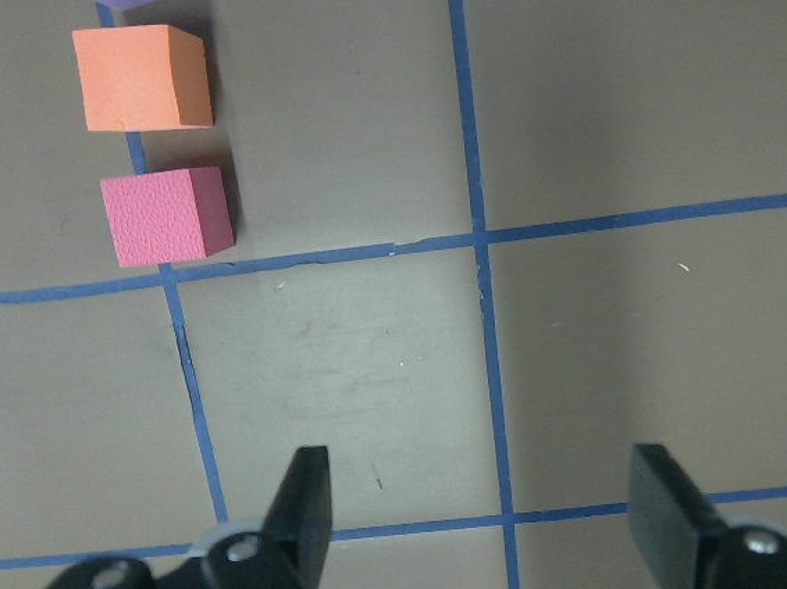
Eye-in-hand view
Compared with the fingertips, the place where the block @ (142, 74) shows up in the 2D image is higher.
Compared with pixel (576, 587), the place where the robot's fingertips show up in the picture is higher.
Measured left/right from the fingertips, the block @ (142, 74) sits 19.8 cm to the left.
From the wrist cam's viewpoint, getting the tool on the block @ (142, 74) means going up.
